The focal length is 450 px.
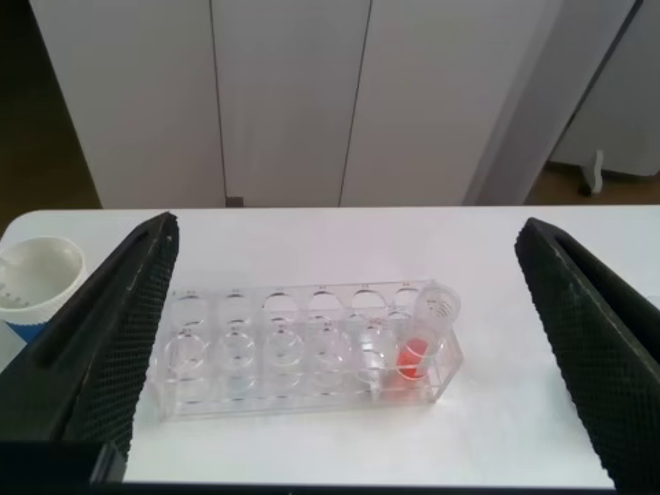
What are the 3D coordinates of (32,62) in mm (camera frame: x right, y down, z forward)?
(-1543, -960, 2204)

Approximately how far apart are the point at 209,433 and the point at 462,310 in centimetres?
27.4

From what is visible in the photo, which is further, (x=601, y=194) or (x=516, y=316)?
(x=601, y=194)

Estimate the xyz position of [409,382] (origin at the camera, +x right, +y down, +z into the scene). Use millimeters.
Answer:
(64, 111, 367)

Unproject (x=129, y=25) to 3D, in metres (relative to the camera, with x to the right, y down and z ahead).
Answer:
(-0.447, -0.496, 0.963)

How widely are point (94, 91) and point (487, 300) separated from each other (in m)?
0.965

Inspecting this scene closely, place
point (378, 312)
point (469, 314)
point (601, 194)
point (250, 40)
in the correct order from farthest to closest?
1. point (601, 194)
2. point (250, 40)
3. point (469, 314)
4. point (378, 312)

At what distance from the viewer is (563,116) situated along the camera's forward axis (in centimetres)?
127.4

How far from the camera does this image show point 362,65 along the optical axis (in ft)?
3.991

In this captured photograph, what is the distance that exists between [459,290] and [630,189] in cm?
175.0

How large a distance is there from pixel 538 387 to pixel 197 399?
1.003 feet

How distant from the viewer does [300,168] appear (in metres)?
1.473

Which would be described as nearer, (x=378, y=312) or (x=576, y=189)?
(x=378, y=312)

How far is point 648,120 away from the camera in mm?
1658

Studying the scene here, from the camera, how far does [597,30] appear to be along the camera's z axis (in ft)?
3.633

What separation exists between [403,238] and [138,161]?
0.932 metres

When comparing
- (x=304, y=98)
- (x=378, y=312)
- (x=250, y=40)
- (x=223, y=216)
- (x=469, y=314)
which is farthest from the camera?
(x=304, y=98)

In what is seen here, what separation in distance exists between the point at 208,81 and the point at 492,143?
0.779 meters

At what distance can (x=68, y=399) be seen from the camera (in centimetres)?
6.6

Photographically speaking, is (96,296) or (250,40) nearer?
(96,296)

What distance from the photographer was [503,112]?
108.9 centimetres

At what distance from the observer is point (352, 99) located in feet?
4.250

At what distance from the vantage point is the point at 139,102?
3.574ft
